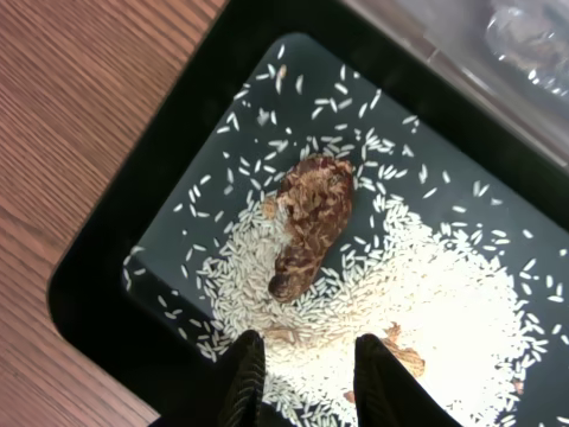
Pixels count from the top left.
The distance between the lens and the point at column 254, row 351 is 0.087 m.
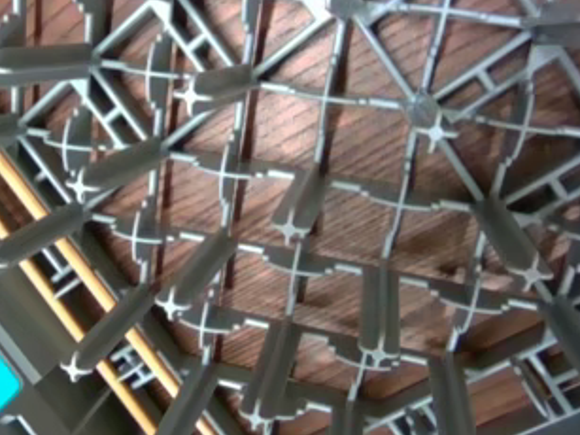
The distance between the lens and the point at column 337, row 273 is 0.299 m.
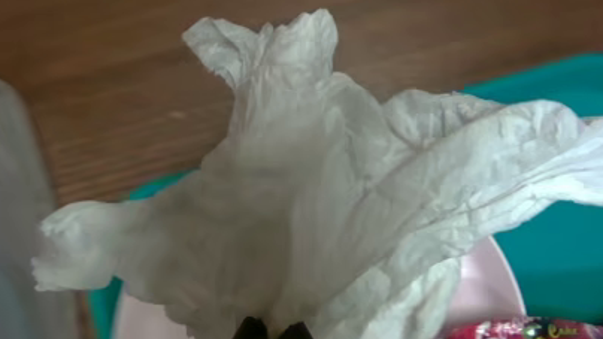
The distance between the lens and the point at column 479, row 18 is 0.263 m.
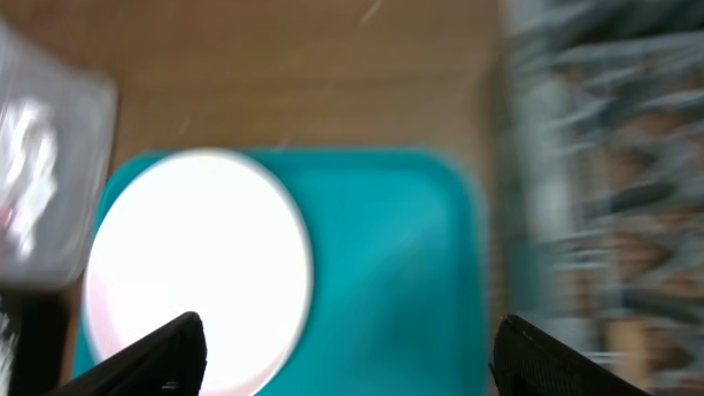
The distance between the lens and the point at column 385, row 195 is 0.271 m.
